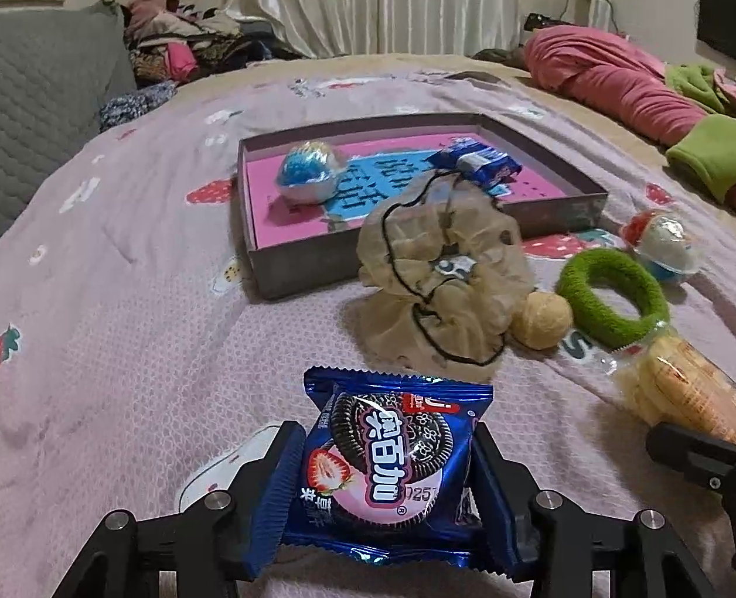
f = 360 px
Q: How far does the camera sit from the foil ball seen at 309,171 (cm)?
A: About 26 cm.
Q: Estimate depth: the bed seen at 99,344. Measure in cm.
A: About 18 cm.
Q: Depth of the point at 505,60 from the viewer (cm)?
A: About 136 cm.
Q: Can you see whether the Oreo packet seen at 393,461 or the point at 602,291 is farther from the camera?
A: The point at 602,291.
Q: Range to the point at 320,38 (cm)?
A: About 201 cm.
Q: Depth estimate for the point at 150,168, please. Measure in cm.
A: About 39 cm.
